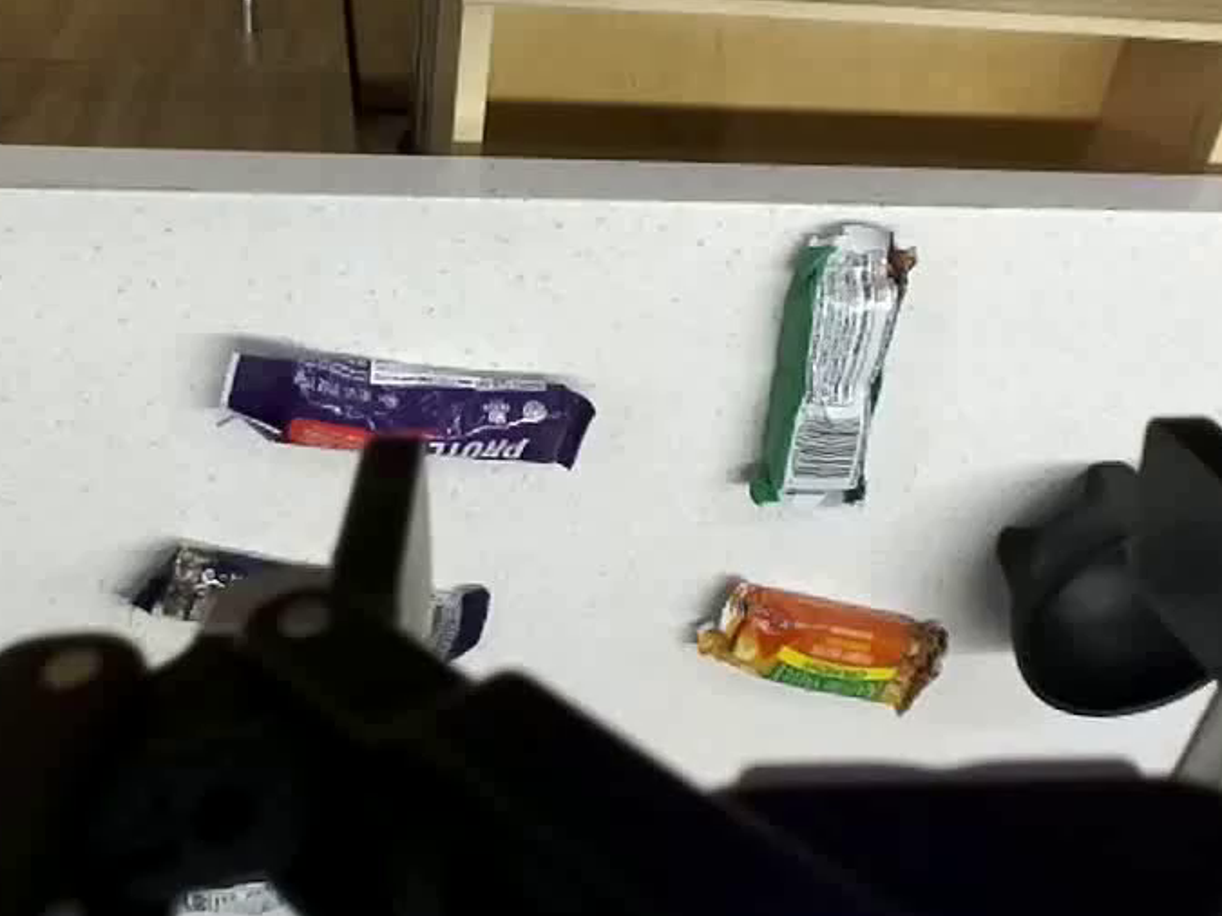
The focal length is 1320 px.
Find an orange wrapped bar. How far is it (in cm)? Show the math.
Position in the image: (821, 645)
Opposite edges: (807, 691), (829, 597)
Span in the image = sqrt((829 - 807)**2 + (691 - 597)**2) = 97 px
True span ~ 4.6 cm
Distance = focal length * true span / span in the image = 1320 * 4.6 / 97 = 62.6 cm
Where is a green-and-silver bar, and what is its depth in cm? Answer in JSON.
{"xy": [835, 364], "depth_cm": 53.5}
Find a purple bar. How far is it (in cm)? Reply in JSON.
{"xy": [404, 397], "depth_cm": 52.0}
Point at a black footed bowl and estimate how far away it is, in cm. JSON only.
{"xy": [1092, 627], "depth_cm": 60.4}
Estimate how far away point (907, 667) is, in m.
0.65
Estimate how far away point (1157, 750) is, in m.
0.75
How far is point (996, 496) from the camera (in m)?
0.62
